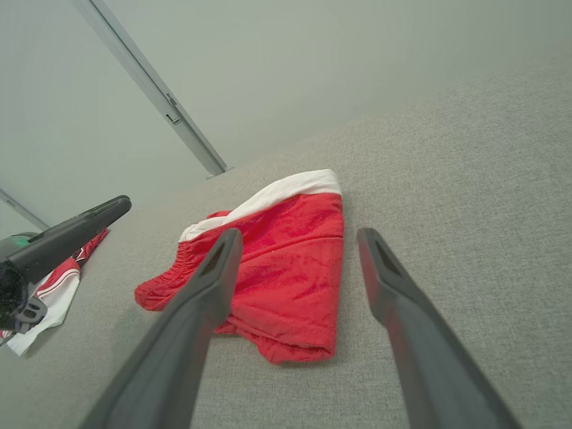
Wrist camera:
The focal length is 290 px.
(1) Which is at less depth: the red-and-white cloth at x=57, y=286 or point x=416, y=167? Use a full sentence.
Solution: Depth-wise, of the red-and-white cloth at x=57, y=286 and point x=416, y=167, the nearer is point x=416, y=167.
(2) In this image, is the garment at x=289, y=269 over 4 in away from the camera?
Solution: yes
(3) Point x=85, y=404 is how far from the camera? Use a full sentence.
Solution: The distance between the lens and point x=85, y=404 is 11.8 in.
